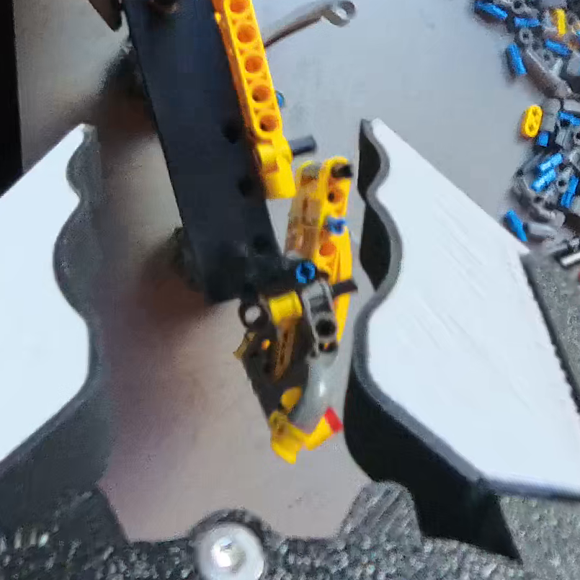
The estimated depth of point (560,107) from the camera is 29.7 cm.
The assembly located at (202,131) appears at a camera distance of 15.1 cm.
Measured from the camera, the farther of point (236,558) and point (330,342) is point (330,342).
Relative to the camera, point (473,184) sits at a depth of 29.3 cm.
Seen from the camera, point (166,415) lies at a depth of 26.0 cm.
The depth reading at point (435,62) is 27.5 cm.
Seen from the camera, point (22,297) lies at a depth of 8.2 cm.
